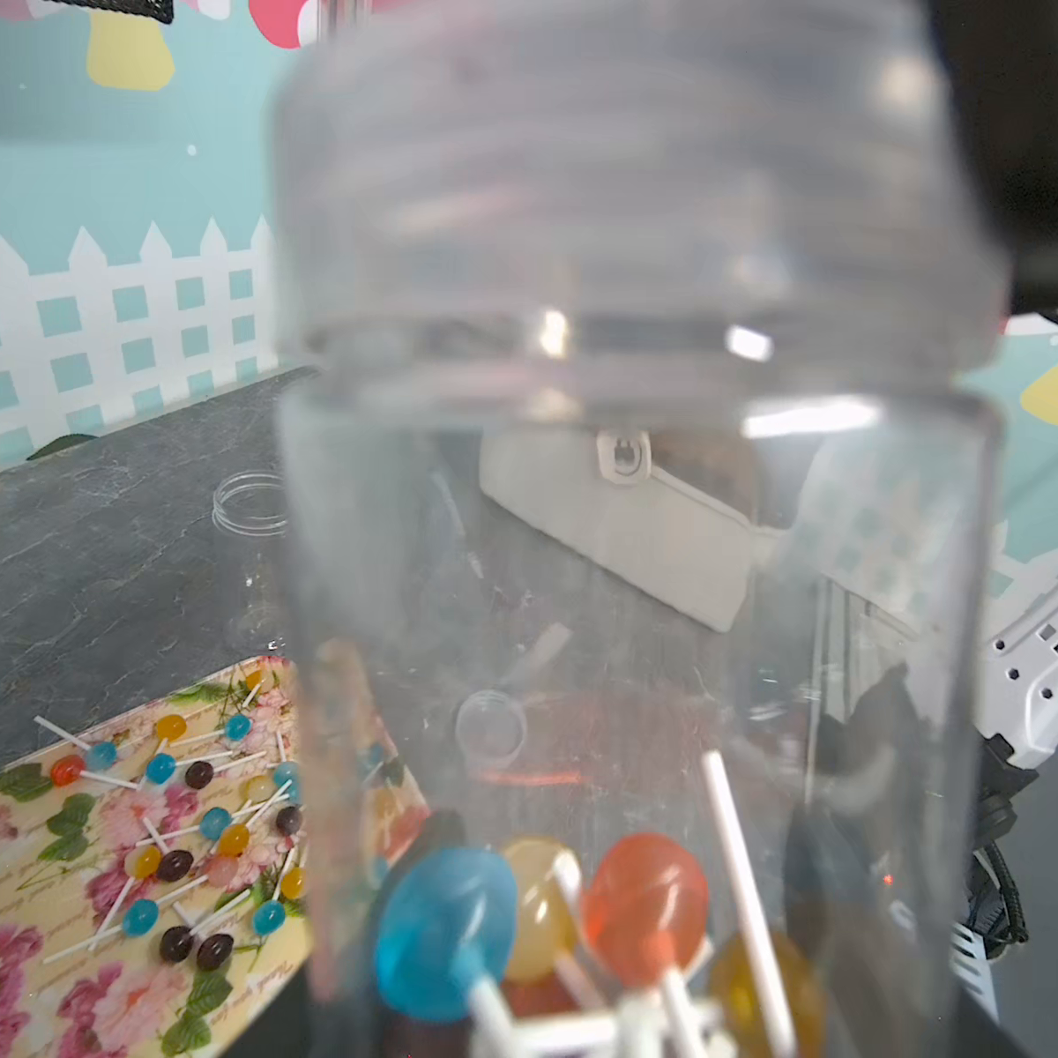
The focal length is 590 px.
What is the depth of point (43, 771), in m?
0.349
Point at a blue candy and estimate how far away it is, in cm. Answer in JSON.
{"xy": [447, 923], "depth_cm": 7.3}
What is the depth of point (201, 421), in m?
0.669
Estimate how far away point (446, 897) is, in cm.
7.3
